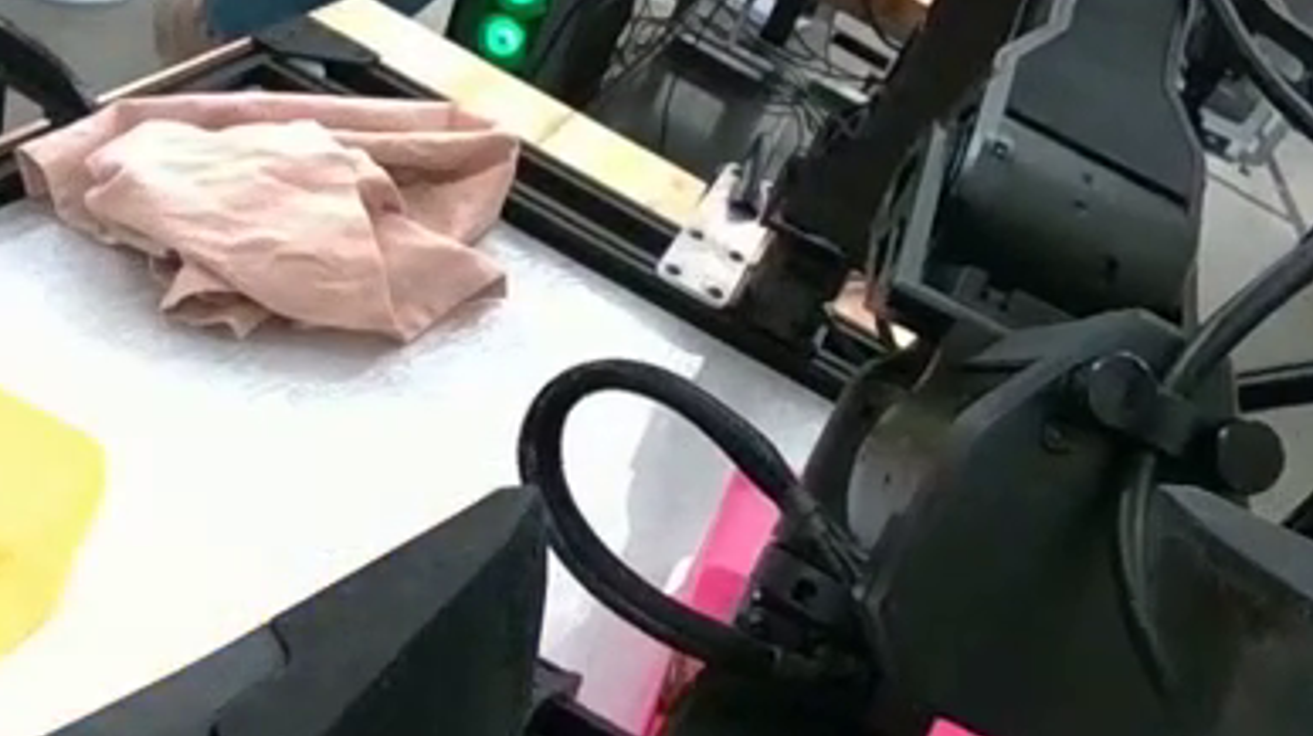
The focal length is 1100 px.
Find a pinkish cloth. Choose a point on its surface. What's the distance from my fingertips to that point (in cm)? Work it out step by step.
Where the fingertips would meet: at (859, 544), depth ~ 11.0 cm
Pinkish cloth: at (310, 205), depth ~ 54.3 cm
Forward = object depth - fingertip depth = 54.3 - 11.0 = 43.3 cm
Right of the fingertips ~ -23.1 cm
Down from the fingertips ~ -9.2 cm
Total distance = sqrt(forward**2 + right**2 + down**2) = sqrt(43.3**2 + (-23.1)**2 + (-9.2)**2) = 49.9 cm
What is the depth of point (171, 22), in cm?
218.4
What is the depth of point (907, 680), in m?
0.183
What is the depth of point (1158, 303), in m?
0.265
